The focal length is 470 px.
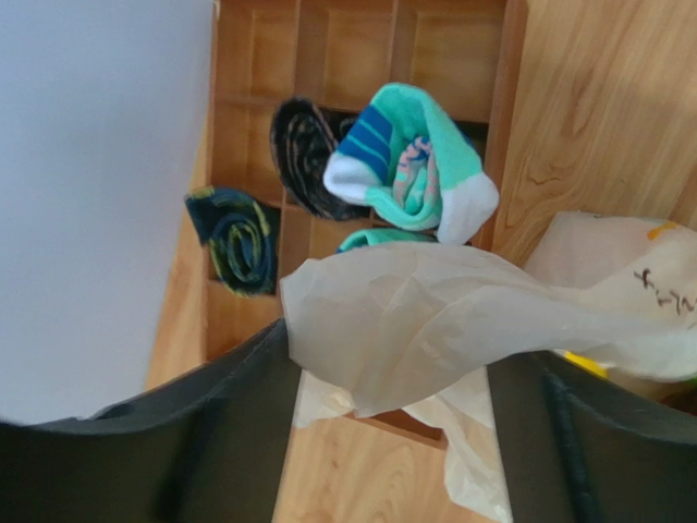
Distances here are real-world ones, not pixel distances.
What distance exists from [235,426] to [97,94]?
393 mm

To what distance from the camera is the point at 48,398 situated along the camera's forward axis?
485 mm

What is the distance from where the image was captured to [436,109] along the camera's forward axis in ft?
0.95

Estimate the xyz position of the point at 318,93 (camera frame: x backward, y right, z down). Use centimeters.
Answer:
(-42.1, -2.5, -14.9)

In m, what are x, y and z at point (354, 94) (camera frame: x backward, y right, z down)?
(-0.412, 0.006, -0.146)

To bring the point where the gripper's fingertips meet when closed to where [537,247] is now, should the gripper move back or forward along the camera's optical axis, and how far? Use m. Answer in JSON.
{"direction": "forward", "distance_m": 0.199}

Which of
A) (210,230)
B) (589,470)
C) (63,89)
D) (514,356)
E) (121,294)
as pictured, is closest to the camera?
(589,470)

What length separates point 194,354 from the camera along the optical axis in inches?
21.64

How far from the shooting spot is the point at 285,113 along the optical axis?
0.37 meters

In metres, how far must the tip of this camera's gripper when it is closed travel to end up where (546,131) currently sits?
0.27

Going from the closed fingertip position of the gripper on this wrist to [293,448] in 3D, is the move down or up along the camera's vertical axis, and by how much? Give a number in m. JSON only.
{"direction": "down", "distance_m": 0.178}

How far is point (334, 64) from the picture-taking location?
418 mm

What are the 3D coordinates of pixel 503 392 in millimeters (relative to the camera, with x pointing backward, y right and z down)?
(-121, 41, 35)

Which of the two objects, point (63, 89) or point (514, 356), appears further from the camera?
point (63, 89)

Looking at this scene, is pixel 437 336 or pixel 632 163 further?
pixel 632 163

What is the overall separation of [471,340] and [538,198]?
270 millimetres

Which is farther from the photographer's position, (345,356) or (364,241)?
(364,241)

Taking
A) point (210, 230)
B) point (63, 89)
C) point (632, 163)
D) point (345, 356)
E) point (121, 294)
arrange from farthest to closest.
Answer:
point (121, 294) → point (210, 230) → point (63, 89) → point (632, 163) → point (345, 356)

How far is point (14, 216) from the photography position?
1.280 ft

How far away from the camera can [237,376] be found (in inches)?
3.77

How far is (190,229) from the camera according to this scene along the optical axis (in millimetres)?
528

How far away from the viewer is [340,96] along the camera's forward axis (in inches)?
16.50

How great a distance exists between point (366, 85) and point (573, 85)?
169 mm

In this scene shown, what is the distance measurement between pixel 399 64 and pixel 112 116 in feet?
0.80

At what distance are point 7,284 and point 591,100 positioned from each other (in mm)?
479

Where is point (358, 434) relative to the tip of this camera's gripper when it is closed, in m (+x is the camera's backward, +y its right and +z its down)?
(-0.312, -0.004, 0.150)

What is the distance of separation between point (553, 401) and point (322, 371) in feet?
0.22
